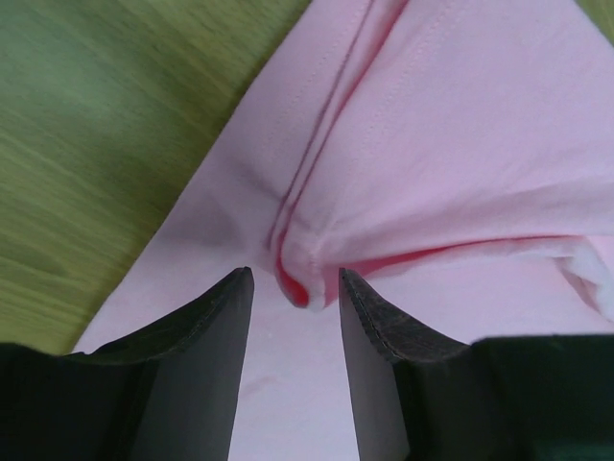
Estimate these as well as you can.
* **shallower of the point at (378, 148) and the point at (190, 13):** the point at (190, 13)
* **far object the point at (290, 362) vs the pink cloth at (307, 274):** the point at (290, 362)
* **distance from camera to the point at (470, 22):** 14 cm
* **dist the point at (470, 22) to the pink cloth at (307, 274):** 12 cm
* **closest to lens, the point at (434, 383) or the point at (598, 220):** the point at (434, 383)
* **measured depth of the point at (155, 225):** 15 cm
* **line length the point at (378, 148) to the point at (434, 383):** 12 cm
